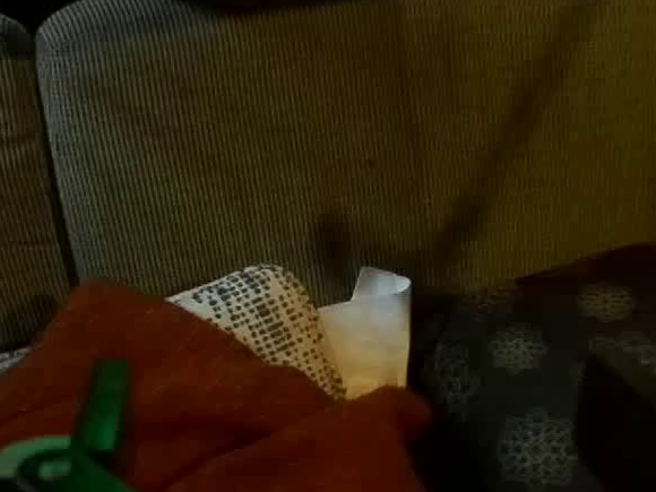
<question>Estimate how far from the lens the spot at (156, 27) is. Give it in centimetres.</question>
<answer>~76 centimeters</answer>
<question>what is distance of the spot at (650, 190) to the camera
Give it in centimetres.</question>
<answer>~97 centimeters</answer>
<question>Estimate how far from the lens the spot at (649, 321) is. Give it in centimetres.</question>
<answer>~88 centimeters</answer>
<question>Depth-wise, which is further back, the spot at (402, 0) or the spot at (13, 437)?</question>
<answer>the spot at (402, 0)</answer>
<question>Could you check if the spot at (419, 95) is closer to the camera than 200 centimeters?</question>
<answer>yes</answer>
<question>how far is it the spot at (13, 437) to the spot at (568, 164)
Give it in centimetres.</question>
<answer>~63 centimeters</answer>
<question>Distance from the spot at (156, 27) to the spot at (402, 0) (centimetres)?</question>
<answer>~24 centimeters</answer>
